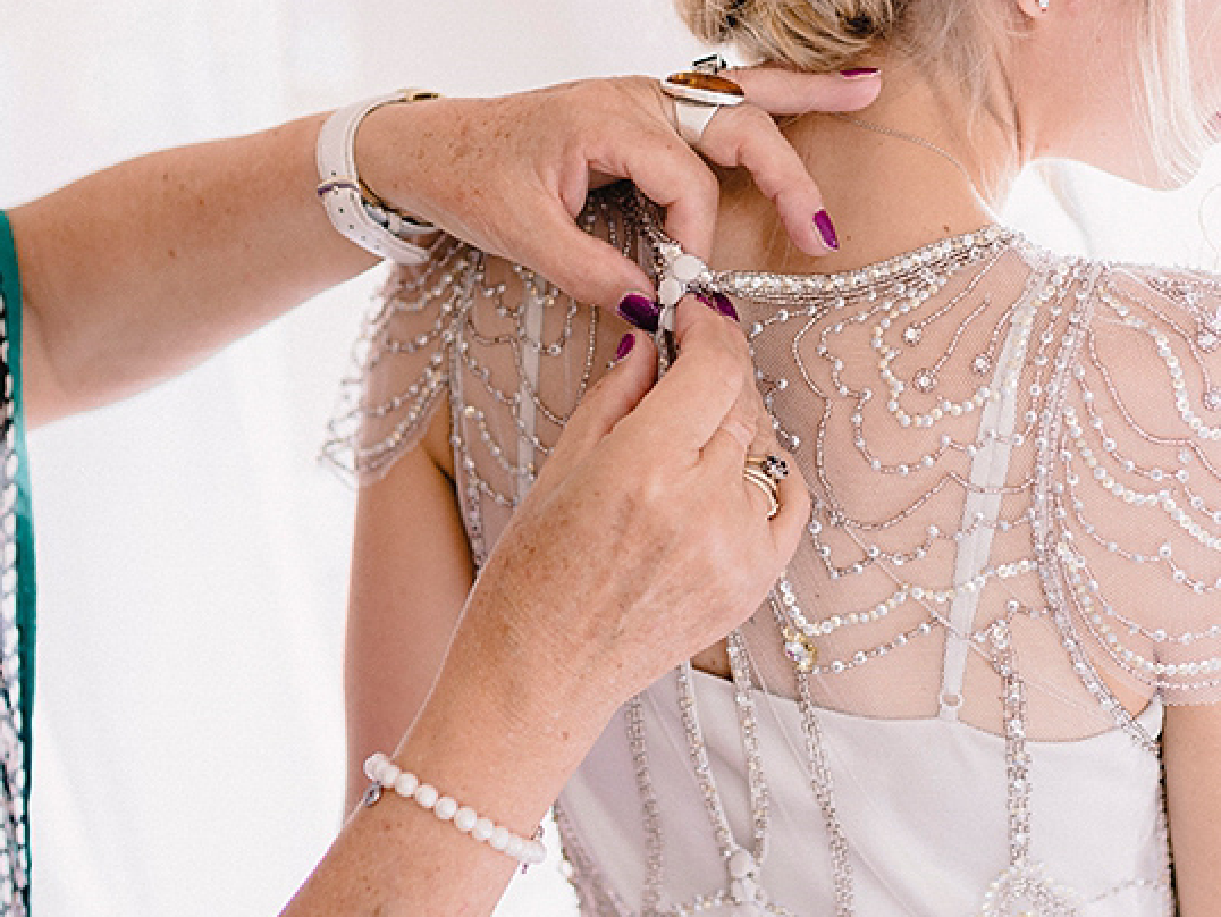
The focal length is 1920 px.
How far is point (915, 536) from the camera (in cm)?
70.7
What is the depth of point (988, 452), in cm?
69.8
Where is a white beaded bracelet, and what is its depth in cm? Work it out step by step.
Location: (448, 811)
Edges: (364, 766), (543, 859)
Span in pixels = √((543 − 364)² + (859 − 766)²) = 202 px
Real span ≈ 6.5 cm
Distance from the camera = focal length × real span ÷ span in pixels = 1920 × 6.5 ÷ 202 = 61.8 cm
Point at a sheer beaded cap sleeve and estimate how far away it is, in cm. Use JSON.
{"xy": [1199, 495], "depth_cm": 68.4}
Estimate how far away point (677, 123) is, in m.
0.76
